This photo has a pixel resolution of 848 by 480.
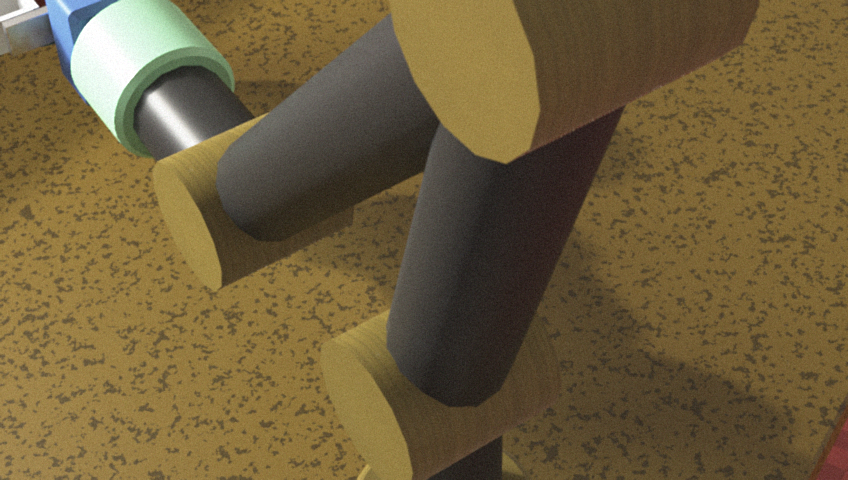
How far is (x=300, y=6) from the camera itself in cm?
89.5

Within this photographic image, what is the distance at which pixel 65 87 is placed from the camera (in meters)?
0.842

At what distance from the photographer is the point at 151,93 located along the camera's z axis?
2.078 ft

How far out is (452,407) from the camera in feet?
1.604

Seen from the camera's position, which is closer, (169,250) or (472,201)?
(472,201)

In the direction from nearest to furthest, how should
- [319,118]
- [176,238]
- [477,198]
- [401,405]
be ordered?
[477,198], [319,118], [401,405], [176,238]

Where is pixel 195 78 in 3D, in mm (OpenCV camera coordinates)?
(-104, -73, 635)

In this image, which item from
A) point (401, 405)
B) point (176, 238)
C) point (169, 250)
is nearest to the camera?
point (401, 405)

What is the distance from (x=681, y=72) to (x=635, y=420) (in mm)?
338

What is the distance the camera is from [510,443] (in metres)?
0.643

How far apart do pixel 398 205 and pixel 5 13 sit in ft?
0.742

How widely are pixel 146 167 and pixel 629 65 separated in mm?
511

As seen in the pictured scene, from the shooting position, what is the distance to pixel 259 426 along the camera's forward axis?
25.75 inches

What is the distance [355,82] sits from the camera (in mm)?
416

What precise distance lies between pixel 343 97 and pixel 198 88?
0.218 m

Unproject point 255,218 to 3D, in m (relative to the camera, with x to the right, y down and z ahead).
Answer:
(-0.067, -0.009, 0.557)

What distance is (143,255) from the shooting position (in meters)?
0.737

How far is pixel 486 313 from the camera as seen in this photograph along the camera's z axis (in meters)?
0.430

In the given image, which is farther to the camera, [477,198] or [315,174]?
[315,174]

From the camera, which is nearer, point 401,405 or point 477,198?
point 477,198

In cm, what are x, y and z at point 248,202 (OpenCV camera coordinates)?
(-6.9, -1.5, 55.0)

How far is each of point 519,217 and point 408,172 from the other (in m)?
0.071

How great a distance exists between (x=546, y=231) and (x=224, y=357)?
326 mm
